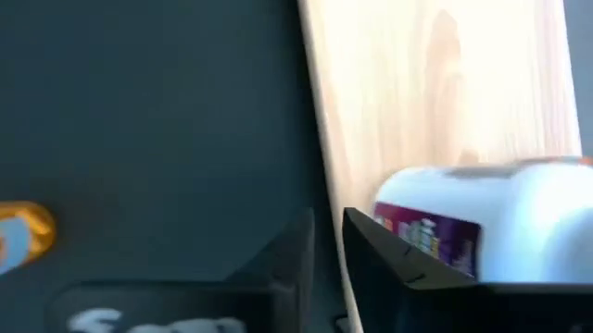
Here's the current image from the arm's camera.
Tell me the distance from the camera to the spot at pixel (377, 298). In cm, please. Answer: 7.1
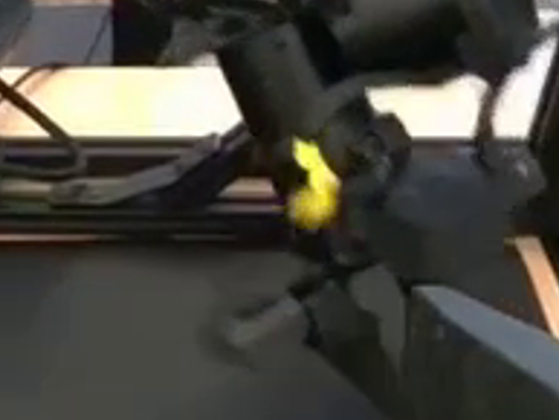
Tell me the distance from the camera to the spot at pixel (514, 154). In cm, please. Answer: 47.0
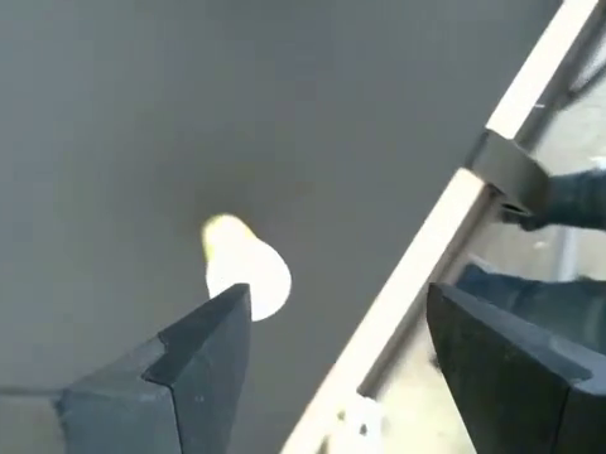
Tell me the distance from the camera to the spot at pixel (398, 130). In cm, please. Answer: 21.7
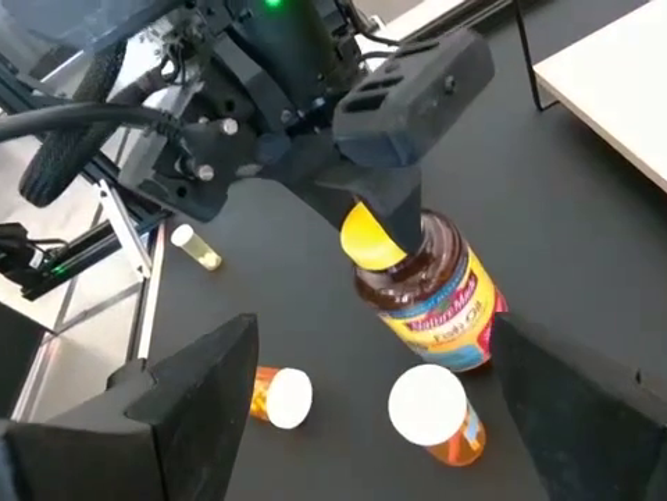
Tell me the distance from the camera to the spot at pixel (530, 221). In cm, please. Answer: 37.6
